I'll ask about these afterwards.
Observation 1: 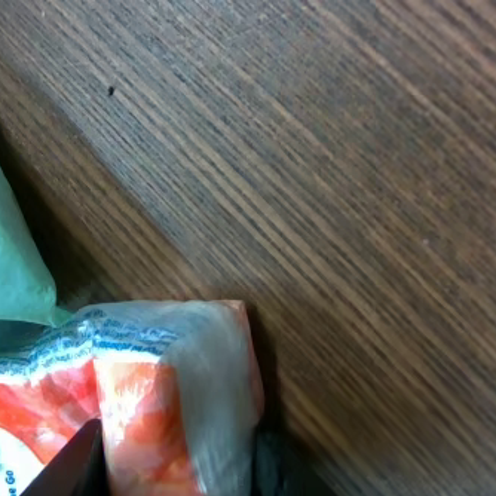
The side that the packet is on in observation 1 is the left.
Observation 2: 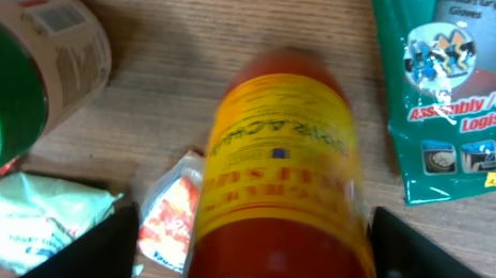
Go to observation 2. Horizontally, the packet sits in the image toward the left.
